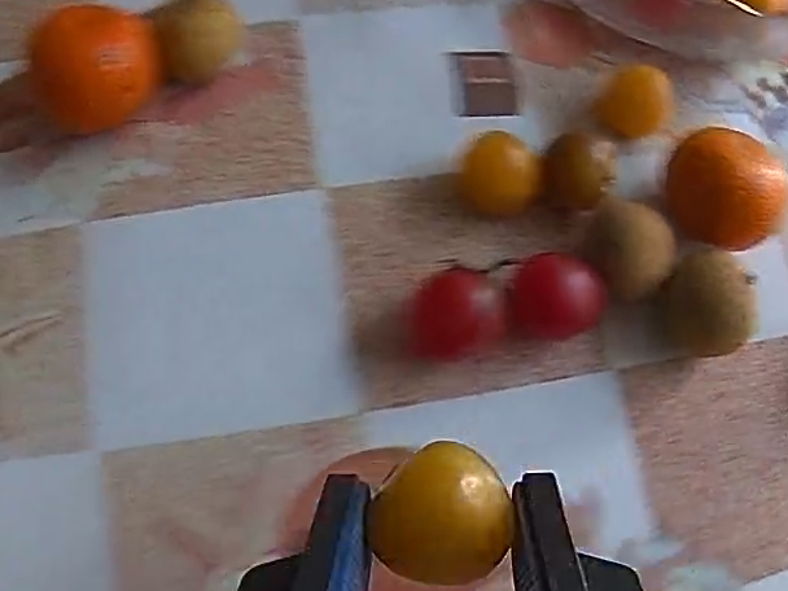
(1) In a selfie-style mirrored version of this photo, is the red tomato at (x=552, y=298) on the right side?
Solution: no
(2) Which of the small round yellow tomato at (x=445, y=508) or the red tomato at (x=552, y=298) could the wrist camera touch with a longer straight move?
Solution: the red tomato
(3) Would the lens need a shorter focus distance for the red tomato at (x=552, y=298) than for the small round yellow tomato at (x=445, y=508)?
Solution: no
